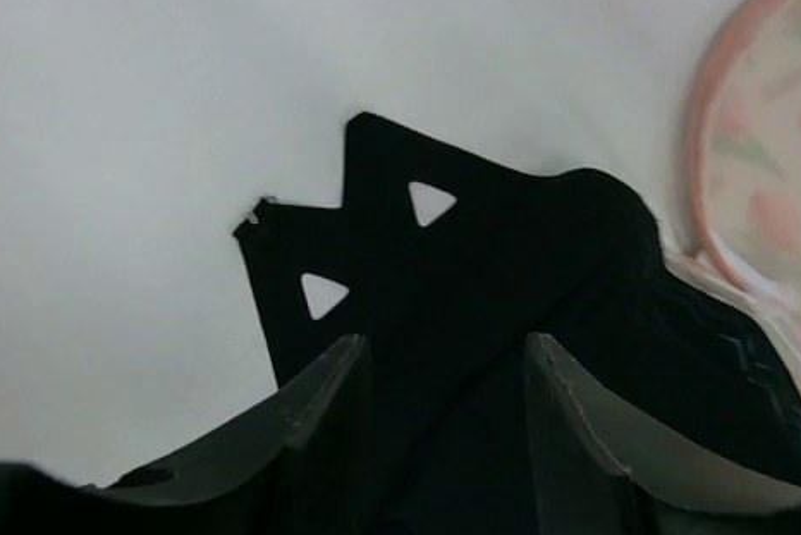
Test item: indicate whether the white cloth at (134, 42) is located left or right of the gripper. Left.
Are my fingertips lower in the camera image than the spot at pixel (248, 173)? Yes.
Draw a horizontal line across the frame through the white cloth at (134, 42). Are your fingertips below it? Yes.
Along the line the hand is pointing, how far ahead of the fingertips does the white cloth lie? 149 millimeters.
